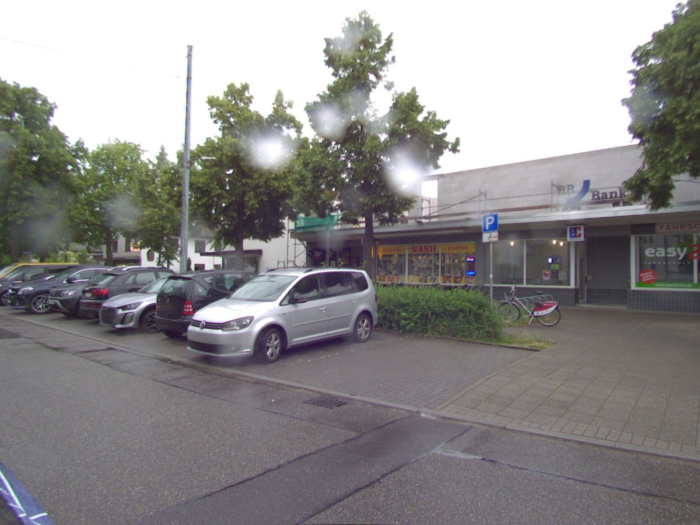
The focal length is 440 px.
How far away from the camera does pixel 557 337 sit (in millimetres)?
10246

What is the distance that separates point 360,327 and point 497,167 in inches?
543

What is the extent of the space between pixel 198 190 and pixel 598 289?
18511 mm

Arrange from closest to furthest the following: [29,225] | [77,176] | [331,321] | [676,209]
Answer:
1. [331,321]
2. [676,209]
3. [29,225]
4. [77,176]

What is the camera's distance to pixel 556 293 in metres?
18.8

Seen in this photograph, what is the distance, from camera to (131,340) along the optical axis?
10414 mm

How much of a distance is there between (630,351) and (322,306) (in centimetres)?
600

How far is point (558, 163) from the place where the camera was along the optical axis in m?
18.6

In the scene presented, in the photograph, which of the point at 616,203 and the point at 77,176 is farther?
the point at 77,176

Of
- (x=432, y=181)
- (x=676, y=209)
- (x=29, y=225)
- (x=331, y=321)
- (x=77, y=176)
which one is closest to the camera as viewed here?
(x=331, y=321)

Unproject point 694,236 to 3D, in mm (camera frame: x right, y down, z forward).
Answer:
(14840, -1087, 18825)

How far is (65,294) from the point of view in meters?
13.9

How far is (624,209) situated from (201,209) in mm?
17504

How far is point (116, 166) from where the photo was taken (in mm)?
32801

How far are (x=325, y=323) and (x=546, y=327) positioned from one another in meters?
6.87

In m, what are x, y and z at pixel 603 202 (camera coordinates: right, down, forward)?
(9.70, -2.23, 16.75)

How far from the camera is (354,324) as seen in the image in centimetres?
933

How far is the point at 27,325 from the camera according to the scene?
13.2 meters

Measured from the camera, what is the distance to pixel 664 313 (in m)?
15.4

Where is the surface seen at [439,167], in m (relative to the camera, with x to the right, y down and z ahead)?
(3.73, -3.84, 18.17)

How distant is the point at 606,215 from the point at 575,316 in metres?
4.06

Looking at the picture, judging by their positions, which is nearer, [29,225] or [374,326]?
[374,326]
